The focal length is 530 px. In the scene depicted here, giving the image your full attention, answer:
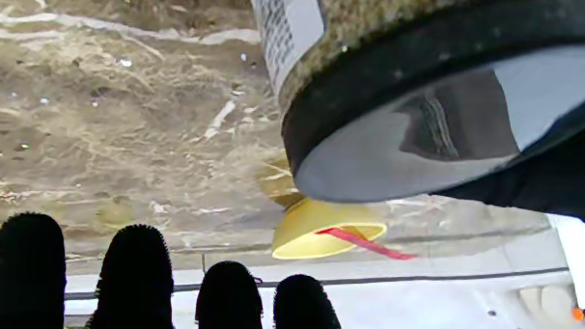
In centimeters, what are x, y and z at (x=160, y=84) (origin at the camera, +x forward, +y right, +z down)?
(24.4, -6.2, -3.7)

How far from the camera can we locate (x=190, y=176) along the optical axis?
348mm

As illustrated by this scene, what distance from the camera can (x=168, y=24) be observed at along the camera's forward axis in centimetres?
20.8

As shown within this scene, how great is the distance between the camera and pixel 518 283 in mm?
822

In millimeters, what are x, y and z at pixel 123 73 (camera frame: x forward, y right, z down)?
(230, -75, -40)

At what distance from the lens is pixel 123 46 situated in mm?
213

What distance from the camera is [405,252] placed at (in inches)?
28.16

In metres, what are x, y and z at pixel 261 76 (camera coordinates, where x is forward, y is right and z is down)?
(0.259, -0.016, -0.042)

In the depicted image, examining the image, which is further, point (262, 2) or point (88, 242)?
point (88, 242)

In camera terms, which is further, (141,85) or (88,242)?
(88,242)

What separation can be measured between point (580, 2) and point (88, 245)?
40.8 cm

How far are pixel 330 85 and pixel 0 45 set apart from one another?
0.473 feet

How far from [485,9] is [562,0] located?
1.6cm

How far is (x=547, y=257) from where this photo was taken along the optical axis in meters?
0.866

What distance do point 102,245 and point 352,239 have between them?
0.218 metres

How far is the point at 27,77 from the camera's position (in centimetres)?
21.5

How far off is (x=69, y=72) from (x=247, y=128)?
0.361ft

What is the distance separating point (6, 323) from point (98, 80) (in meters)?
0.162

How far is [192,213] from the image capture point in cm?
41.9

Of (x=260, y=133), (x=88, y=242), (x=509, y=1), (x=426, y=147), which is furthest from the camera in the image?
(x=88, y=242)

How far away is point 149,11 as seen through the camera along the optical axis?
19.8cm

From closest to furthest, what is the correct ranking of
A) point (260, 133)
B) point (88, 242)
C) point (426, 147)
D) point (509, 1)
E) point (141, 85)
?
point (509, 1) < point (426, 147) < point (141, 85) < point (260, 133) < point (88, 242)

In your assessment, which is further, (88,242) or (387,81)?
(88,242)
